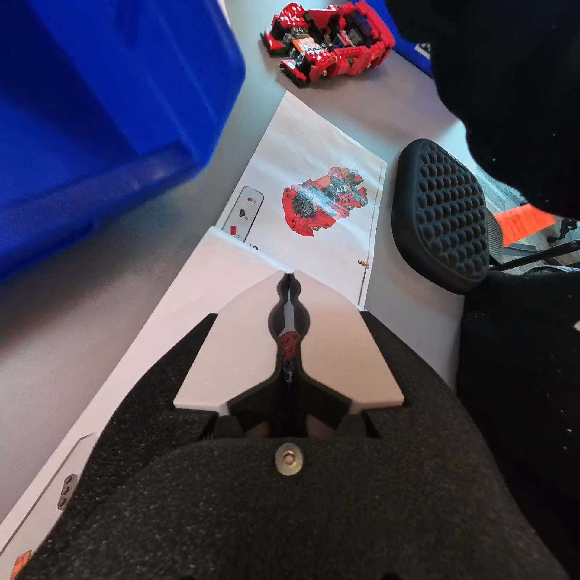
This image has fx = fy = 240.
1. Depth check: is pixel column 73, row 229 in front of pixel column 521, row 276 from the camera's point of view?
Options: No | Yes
Yes
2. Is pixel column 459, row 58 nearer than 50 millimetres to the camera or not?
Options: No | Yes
No
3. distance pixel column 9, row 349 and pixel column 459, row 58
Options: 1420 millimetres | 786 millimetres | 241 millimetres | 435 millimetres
241 millimetres
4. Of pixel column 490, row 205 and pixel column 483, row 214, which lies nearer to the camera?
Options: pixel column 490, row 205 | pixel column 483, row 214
pixel column 483, row 214
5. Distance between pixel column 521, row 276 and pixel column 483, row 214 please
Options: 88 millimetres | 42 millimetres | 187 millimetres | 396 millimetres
88 millimetres
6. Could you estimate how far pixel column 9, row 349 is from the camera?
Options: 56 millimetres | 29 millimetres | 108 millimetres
108 millimetres
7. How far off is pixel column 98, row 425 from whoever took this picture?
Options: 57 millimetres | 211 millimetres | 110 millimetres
110 millimetres
